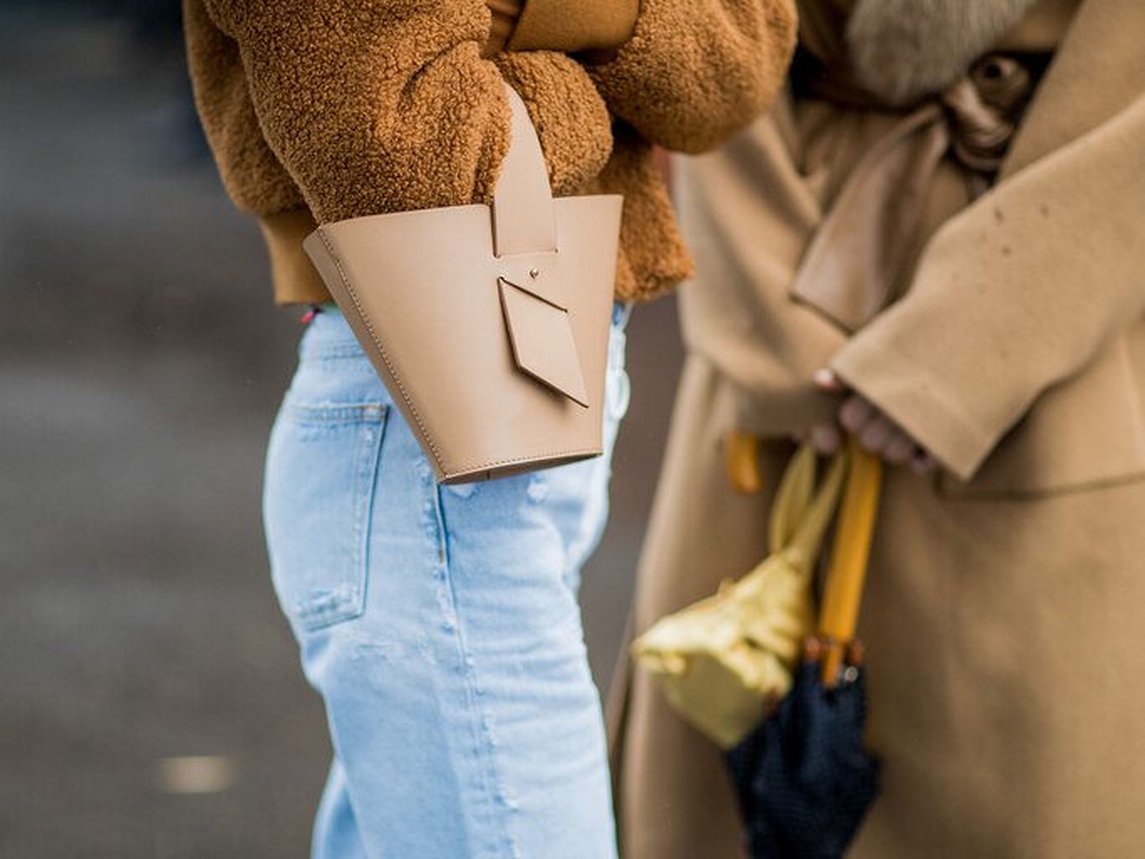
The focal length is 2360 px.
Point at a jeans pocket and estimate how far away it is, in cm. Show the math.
Location: (322, 507)
Edges: (312, 629), (329, 405)
Span in pixels = sqrt((329 - 312)^2 + (629 - 405)^2) = 225 px
Real span: about 16.3 cm
Depth = focal length * real span / span in pixels = 2360 * 16.3 / 225 = 171.0 cm
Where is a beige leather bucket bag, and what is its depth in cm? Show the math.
Location: (487, 316)
Edges: (510, 91), (523, 470)
Span in pixels = sqrt((523 - 510)^2 + (470 - 91)^2) = 379 px
Real span: about 25.3 cm
Depth = focal length * real span / span in pixels = 2360 * 25.3 / 379 = 157.5 cm
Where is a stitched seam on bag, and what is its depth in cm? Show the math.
Location: (381, 349)
Edges: (319, 229), (443, 470)
Span in pixels = sqrt((443 - 319)^2 + (470 - 229)^2) = 271 px
Real span: about 17.9 cm
Depth = focal length * real span / span in pixels = 2360 * 17.9 / 271 = 155.9 cm
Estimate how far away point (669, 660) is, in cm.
216.0
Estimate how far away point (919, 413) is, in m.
2.100
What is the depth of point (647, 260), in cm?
180.0
